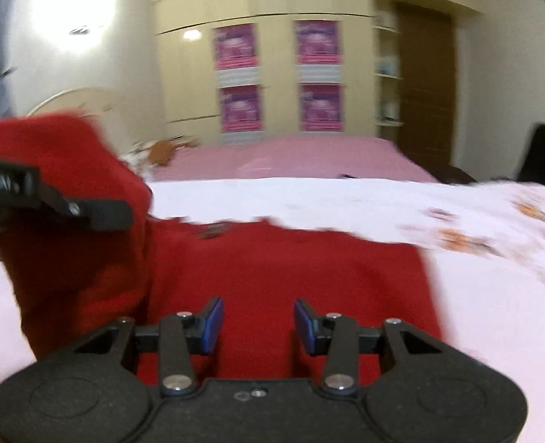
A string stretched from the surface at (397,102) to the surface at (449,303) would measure 9.9ft.
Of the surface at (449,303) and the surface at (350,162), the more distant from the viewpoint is the surface at (350,162).
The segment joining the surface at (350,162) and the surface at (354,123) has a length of 4.2ft.
